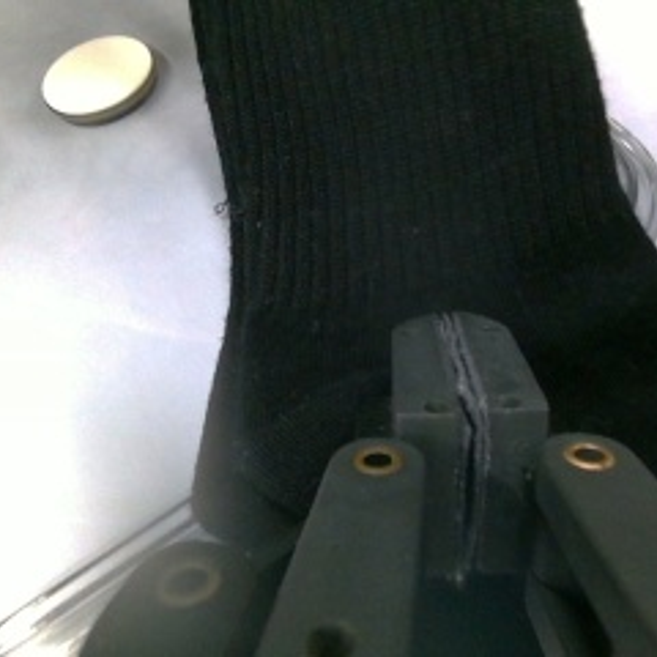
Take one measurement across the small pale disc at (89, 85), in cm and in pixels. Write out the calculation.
Physical span: about 3.4 cm
Edge pixels: (50, 105), (151, 55)
Span in the image = sqrt((151 - 50)^2 + (105 - 55)^2) = 113 px
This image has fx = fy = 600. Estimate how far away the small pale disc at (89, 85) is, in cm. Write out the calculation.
Depth = focal length * physical span / span in the image = 600 * 3.4 / 113 = 18.1 cm
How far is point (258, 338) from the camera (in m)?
0.101
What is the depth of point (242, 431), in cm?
9.4
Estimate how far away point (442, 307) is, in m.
0.101
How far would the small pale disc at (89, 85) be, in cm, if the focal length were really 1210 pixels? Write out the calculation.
Depth = focal length * physical span / span in the image = 1210 * 3.4 / 113 = 36.4 cm
